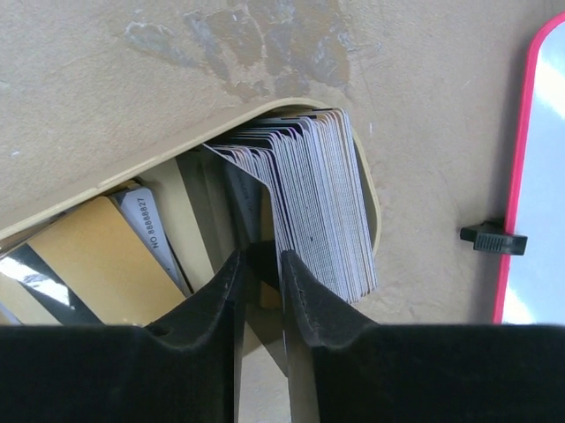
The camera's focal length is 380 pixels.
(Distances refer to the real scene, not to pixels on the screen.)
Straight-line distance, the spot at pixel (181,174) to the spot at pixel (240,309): 95 millimetres.
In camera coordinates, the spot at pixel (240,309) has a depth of 110 millimetres.
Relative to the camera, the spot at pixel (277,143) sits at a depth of 138 millimetres.
